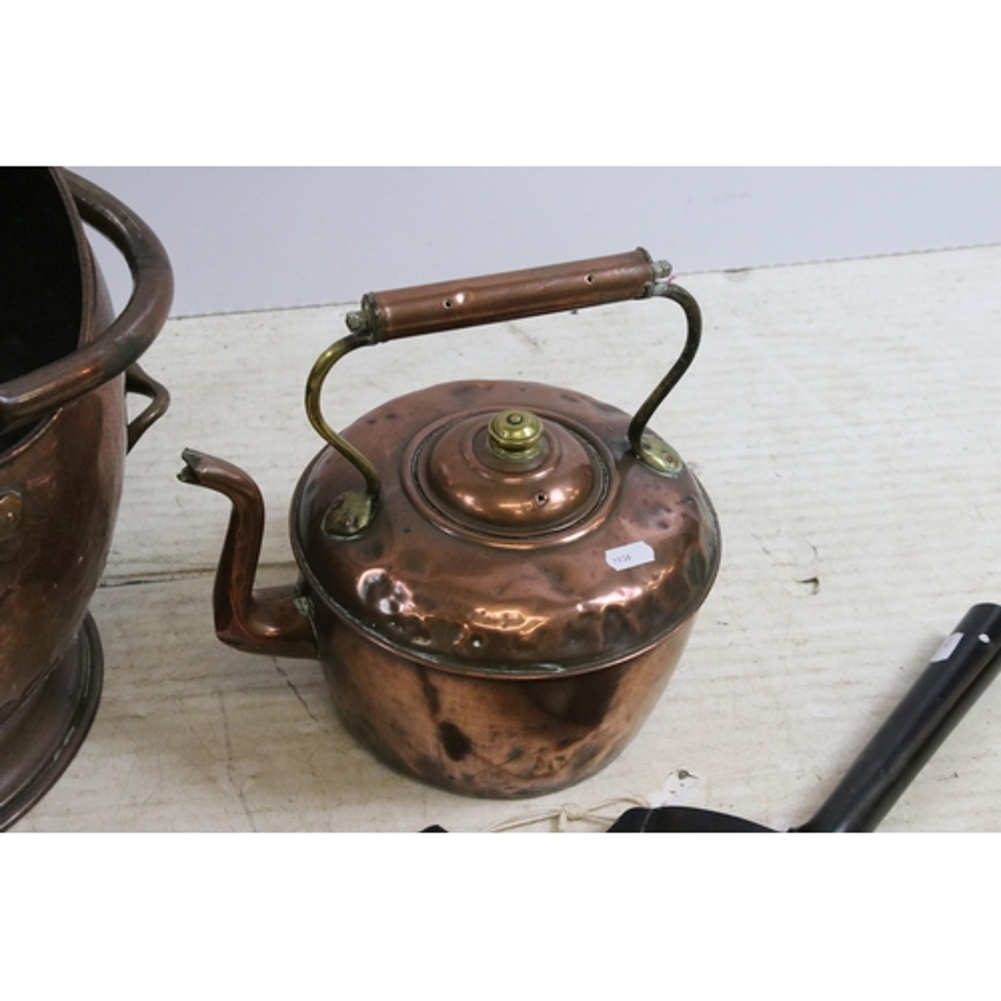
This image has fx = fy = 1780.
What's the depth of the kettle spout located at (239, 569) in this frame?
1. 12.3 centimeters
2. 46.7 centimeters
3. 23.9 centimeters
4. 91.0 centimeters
4.
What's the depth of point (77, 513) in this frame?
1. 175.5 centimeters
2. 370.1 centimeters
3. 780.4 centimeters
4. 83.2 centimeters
4.
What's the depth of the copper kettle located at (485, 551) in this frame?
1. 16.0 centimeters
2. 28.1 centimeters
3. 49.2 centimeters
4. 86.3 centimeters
4.
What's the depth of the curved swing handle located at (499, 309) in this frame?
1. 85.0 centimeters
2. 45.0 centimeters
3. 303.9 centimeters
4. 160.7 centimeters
1.
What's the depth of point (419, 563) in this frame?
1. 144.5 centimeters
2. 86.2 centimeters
2.
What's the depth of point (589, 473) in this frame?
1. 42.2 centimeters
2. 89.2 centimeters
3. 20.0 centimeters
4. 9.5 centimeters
2.
